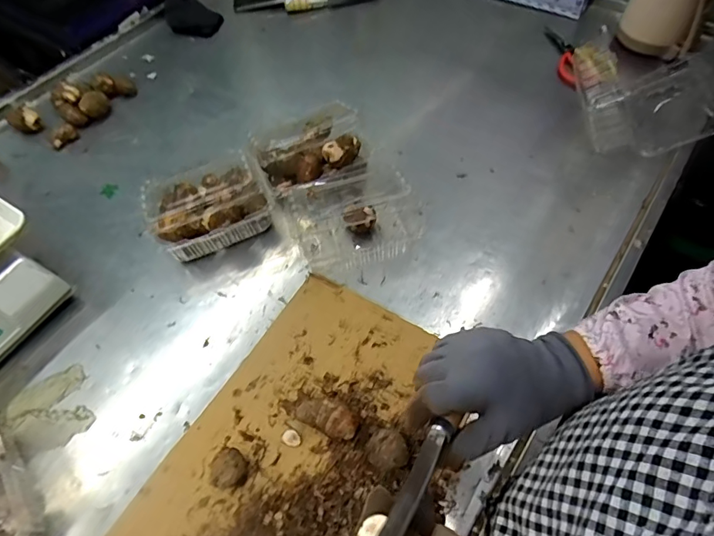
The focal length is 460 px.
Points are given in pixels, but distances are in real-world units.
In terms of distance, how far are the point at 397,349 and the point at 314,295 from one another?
13.9 cm

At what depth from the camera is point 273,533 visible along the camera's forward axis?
461 millimetres

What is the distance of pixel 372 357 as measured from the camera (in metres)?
0.574

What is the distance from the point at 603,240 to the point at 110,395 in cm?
67.2

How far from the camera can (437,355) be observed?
36.1 centimetres

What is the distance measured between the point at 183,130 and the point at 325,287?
1.520 ft

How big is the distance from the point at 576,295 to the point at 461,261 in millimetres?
154

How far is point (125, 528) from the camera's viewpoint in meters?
0.488

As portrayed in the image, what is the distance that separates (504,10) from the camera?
98.1 centimetres

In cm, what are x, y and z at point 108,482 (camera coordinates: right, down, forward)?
(-27.5, 23.7, 52.3)

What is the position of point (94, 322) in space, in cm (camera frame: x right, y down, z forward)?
(-35.6, 7.5, 64.4)

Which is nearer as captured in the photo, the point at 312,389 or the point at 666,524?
the point at 666,524

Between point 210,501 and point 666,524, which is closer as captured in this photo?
point 666,524

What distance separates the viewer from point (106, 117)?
898mm

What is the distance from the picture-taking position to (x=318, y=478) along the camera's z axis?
0.499m

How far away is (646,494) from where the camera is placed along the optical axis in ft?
0.701

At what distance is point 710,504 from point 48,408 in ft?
2.148

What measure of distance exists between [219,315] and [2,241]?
271mm

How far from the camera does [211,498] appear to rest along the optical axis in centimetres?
49.8

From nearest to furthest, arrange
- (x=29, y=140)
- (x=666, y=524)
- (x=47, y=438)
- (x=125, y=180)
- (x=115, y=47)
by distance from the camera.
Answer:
(x=666, y=524) < (x=47, y=438) < (x=125, y=180) < (x=29, y=140) < (x=115, y=47)

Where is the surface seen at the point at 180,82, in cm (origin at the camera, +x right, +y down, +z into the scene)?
(-36.8, -38.8, 98.3)

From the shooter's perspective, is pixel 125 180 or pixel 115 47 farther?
pixel 115 47

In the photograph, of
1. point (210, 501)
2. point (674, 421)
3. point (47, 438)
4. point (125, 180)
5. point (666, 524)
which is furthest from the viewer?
point (125, 180)
